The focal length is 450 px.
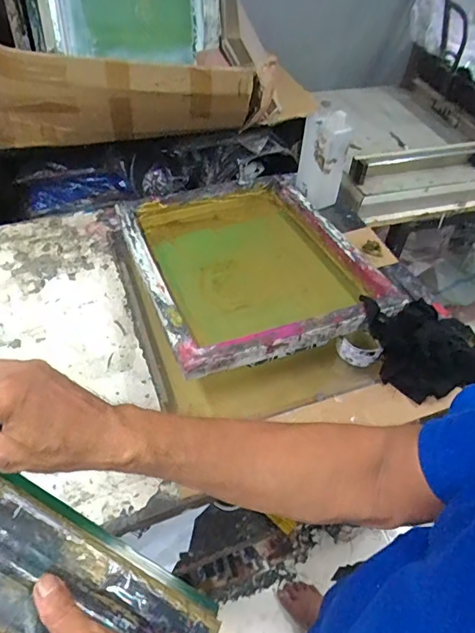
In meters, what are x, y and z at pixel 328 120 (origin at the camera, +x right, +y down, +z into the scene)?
(0.188, -0.406, 0.924)

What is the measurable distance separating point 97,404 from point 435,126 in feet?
4.43

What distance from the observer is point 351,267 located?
33.64 inches

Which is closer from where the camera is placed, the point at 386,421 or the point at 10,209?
the point at 386,421

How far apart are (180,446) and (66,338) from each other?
0.53 metres

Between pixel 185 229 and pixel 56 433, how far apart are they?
2.444 ft

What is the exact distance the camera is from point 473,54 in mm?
1320

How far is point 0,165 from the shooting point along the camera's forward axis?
3.711 feet

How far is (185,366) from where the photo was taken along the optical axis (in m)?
0.67

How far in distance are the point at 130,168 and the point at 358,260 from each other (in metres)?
0.66

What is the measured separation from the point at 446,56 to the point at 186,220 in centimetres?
92.9

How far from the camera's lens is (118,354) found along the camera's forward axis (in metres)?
0.77

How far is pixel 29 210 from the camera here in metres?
1.21

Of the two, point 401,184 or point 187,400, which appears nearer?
point 187,400

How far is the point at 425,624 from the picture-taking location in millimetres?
250

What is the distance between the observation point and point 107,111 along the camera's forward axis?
3.055 ft

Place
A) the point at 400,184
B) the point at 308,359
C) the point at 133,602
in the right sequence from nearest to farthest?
1. the point at 133,602
2. the point at 308,359
3. the point at 400,184

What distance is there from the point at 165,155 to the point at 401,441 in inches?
41.75

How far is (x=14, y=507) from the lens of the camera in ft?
1.13

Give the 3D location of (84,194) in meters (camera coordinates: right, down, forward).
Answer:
(-0.424, -0.339, 1.242)

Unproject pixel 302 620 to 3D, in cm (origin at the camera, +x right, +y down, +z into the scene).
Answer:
(16.9, 79.3, 116.4)

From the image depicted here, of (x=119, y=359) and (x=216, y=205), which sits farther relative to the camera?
(x=216, y=205)

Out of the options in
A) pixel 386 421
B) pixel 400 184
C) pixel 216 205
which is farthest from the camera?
pixel 400 184
